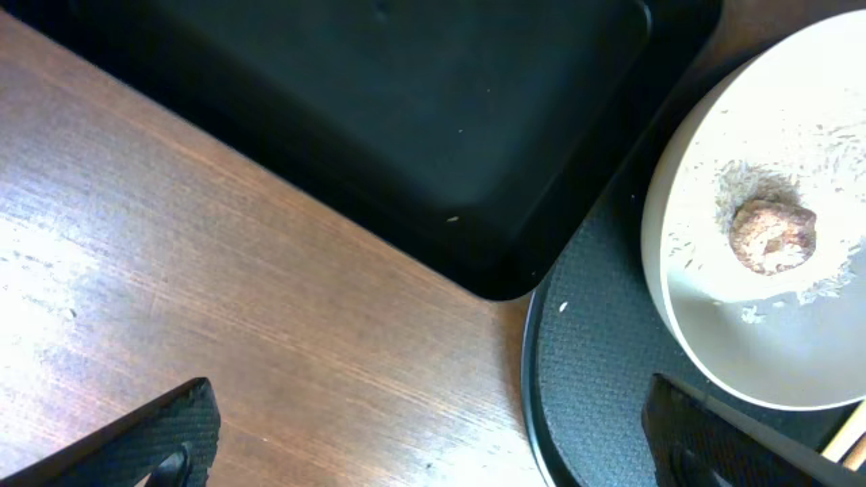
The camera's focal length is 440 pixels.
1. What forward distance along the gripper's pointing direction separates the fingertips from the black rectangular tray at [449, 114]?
Approximately 17.0 cm
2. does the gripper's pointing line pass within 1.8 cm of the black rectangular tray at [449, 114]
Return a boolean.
False
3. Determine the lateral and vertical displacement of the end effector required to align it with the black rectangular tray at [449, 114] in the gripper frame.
0.8 cm right / 3.2 cm up
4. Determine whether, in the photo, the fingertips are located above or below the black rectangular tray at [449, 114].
Below
